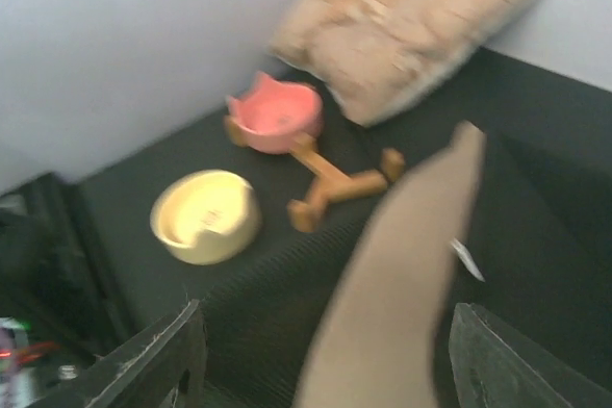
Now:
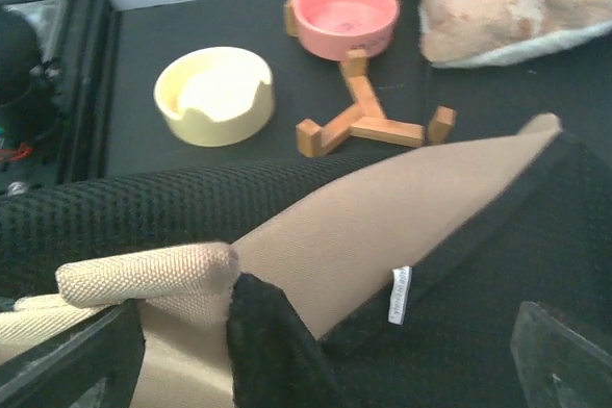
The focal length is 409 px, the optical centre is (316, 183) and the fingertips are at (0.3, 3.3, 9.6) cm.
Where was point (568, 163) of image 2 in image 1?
[501, 147]
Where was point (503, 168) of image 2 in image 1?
[468, 161]
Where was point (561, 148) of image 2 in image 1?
[493, 138]
